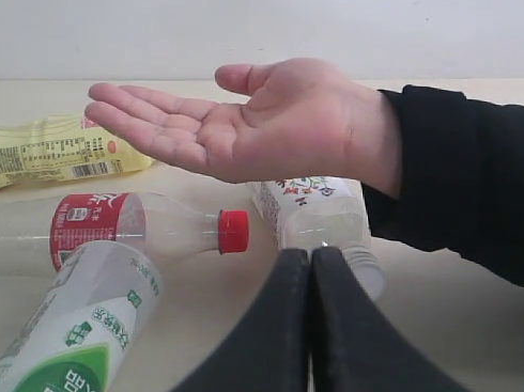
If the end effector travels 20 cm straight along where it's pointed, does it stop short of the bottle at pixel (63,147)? yes
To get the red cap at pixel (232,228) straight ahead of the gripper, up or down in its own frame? down
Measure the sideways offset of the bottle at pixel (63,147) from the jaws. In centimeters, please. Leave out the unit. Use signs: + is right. -21.1
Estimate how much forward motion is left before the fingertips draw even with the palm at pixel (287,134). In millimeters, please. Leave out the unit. 136
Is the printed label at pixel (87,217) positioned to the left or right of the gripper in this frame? left
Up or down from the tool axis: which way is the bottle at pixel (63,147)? down
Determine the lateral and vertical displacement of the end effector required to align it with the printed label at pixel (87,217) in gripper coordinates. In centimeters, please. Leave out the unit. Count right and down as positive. (-14.2, 9.6)
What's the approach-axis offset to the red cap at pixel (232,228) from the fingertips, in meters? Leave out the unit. 0.217
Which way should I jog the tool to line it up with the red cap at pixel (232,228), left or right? left
